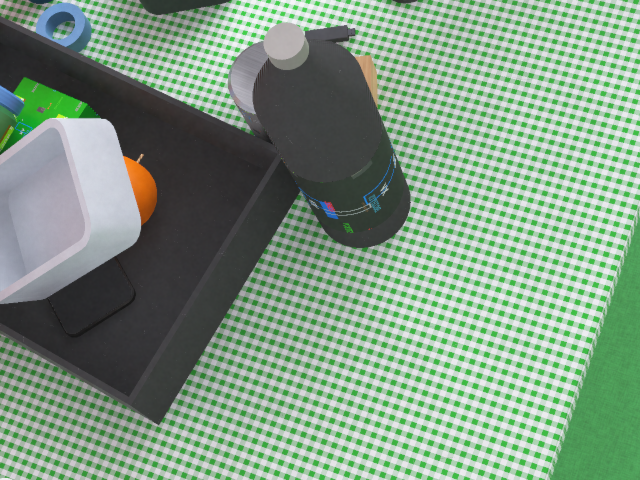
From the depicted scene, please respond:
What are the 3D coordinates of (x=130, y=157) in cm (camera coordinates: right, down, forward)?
(-18.3, -8.0, 132.5)

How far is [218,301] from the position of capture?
1.223 m

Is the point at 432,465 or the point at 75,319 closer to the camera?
the point at 432,465

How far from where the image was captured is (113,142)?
3.779ft

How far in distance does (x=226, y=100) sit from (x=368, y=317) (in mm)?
267

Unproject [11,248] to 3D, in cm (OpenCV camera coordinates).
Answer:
(-28.2, 0.8, 125.1)

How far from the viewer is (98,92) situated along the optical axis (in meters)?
1.359

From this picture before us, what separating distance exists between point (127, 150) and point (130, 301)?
6.20 inches

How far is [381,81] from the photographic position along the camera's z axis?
4.263ft

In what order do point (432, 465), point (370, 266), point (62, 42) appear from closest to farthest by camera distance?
point (432, 465) < point (370, 266) < point (62, 42)

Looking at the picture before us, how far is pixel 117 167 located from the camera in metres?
1.145

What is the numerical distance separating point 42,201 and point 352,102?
0.347 m

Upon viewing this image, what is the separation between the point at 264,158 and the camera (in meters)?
1.252

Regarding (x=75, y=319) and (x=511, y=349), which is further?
(x=75, y=319)

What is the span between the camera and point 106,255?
1157 mm

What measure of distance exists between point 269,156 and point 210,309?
5.82 inches

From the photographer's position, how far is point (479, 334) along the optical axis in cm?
119.2
